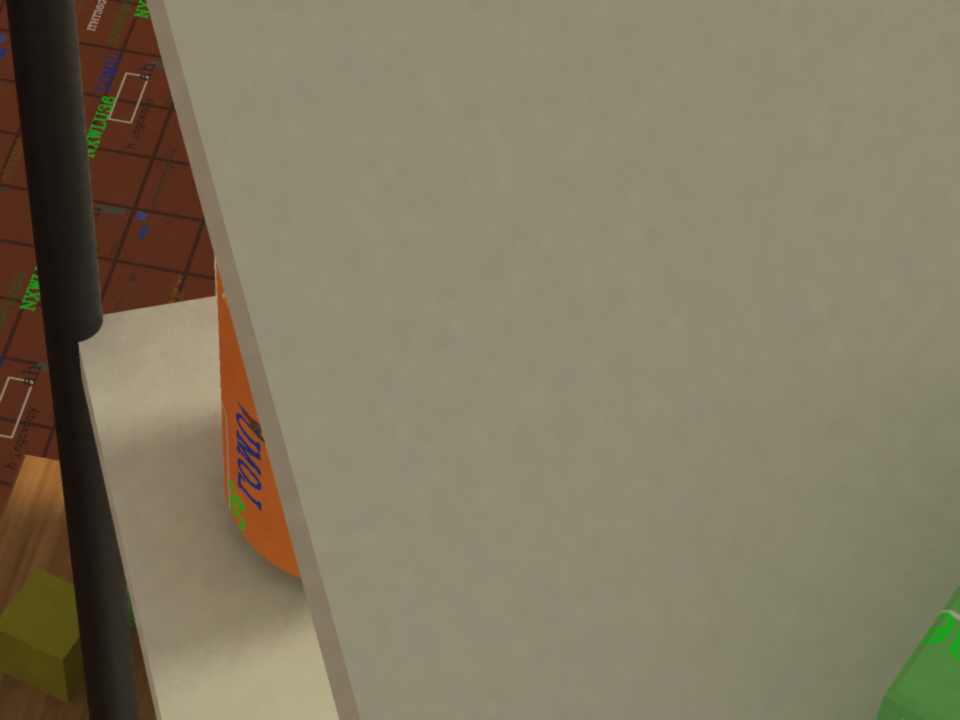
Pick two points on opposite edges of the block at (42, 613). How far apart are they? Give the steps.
Real span ≈ 4.3 cm
Edges: (42, 570), (42, 690)
Apparent span = 690 - 570 = 120 px
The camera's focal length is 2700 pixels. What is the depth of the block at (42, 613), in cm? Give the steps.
Depth = focal length · real span / apparent span = 2700 · 4.3 / 120 = 96.8 cm
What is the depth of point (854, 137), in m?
0.359
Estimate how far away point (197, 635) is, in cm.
64.5
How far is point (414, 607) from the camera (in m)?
0.308
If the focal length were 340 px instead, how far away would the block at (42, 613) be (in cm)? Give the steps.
Depth = focal length · real span / apparent span = 340 · 4.3 / 120 = 12.2 cm
